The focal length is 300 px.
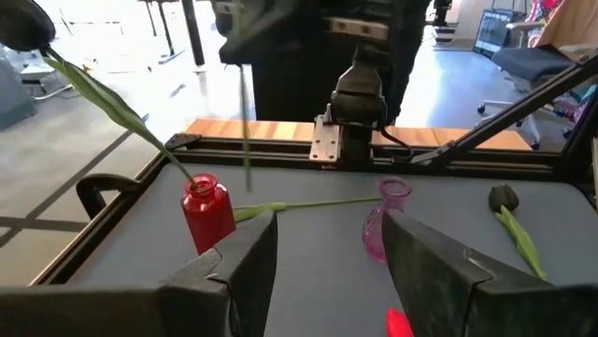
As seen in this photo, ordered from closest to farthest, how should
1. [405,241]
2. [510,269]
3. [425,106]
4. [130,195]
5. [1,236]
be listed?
[510,269], [405,241], [130,195], [1,236], [425,106]

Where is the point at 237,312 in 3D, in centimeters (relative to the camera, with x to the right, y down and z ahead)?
(-1.3, 2.9, 6.3)

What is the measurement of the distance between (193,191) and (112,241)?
0.21m

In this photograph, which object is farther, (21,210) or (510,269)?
(21,210)

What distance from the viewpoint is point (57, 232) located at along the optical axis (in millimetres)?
1565

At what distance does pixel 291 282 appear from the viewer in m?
0.37

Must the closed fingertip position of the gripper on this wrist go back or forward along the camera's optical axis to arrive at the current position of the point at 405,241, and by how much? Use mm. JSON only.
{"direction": "back", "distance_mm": 24}

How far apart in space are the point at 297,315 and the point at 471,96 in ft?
10.35

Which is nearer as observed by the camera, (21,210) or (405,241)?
(405,241)

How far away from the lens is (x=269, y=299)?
0.09m

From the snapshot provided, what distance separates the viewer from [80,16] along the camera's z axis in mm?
4024

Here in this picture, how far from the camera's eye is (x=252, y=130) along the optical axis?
684 millimetres

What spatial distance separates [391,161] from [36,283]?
532mm

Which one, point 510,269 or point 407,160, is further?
point 407,160

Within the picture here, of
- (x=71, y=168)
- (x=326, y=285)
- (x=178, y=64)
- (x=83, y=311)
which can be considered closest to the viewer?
(x=83, y=311)

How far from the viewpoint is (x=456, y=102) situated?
280.0 cm

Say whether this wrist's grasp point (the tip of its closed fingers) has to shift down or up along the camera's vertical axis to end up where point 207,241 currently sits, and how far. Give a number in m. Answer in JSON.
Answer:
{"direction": "down", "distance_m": 0.058}

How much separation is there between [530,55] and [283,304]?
2607 millimetres

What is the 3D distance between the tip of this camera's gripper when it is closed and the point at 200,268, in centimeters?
5.5

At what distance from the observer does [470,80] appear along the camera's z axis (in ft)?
10.70

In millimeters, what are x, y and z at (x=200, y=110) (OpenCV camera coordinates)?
(-934, -554, 2774)

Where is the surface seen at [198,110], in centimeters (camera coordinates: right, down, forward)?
(-95.2, -55.4, 277.5)

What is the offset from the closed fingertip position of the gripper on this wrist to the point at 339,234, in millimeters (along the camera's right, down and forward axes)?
(43, 70, 320)

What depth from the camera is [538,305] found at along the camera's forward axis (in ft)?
0.14

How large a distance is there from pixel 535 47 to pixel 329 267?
276.4 cm

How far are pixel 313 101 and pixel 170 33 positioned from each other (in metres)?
3.20

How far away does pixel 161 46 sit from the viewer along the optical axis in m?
4.17
